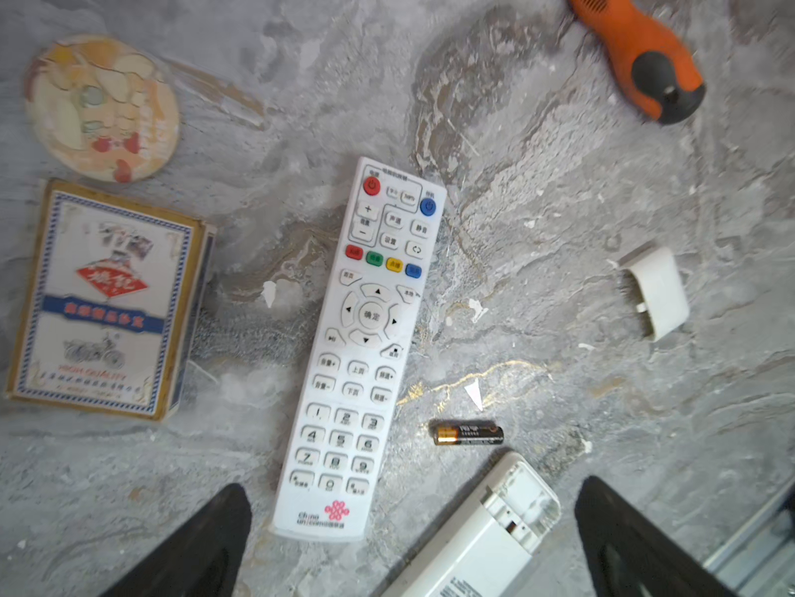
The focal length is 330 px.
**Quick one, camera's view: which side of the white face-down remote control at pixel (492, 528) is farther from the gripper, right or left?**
right

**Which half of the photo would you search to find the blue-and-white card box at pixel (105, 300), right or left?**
left

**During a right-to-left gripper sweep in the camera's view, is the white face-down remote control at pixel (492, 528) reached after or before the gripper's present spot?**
before

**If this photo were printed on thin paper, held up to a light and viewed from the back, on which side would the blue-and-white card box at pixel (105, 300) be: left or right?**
right

